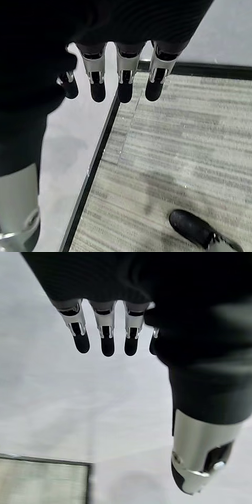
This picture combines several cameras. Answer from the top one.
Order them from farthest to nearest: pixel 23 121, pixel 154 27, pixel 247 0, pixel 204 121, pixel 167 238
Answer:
pixel 204 121, pixel 167 238, pixel 247 0, pixel 154 27, pixel 23 121

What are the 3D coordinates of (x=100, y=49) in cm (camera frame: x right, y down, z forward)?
(-1.7, -5.1, 13.0)

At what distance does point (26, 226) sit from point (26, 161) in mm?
29

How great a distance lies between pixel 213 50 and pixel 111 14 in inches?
24.21

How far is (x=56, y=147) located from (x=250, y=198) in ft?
1.758

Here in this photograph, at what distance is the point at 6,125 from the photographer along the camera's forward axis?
48 mm

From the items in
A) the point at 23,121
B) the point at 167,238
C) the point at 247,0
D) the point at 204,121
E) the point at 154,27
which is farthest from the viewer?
the point at 204,121

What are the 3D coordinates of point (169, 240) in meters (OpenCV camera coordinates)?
(0.124, 0.332, 0.541)

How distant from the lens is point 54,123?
0.443 m

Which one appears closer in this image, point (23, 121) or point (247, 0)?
point (23, 121)

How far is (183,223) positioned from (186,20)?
21.62 inches

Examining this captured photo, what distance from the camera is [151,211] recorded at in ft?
1.896

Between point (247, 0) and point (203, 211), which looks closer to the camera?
point (247, 0)

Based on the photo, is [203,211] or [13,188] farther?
[203,211]

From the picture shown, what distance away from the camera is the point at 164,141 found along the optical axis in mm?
644

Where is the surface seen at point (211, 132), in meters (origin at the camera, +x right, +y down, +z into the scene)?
(0.266, 0.021, 0.617)

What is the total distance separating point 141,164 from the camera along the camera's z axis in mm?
637

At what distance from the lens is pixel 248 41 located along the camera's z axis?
0.540 m

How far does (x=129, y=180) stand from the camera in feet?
2.058

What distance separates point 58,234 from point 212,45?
28.08 inches

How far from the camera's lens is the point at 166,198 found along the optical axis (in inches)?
22.93

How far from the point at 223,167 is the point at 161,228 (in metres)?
0.259

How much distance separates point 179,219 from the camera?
0.523 metres
